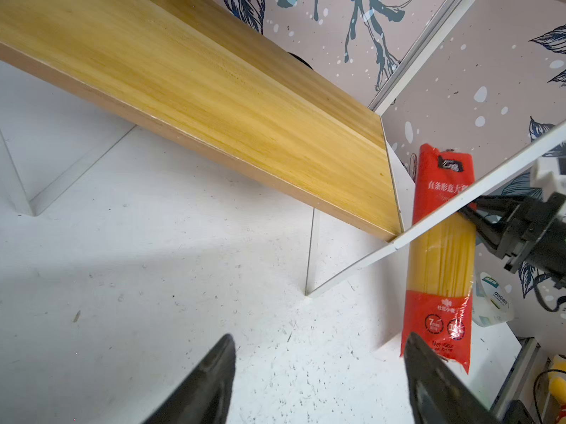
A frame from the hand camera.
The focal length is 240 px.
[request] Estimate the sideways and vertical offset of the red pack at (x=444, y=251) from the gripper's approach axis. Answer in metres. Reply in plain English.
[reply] The sideways and vertical offset from the gripper's axis to the red pack at (x=444, y=251) is 0.165 meters right and 0.098 meters down.
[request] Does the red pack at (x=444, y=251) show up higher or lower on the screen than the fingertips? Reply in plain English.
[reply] In the camera image, the red pack at (x=444, y=251) appears higher than the fingertips.
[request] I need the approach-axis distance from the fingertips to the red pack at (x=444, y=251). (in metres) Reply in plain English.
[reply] Moving straight along its axis, the tool tip reaches the level of the red pack at (x=444, y=251) after 0.189 meters.
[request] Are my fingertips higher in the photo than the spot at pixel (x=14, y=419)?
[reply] Yes.
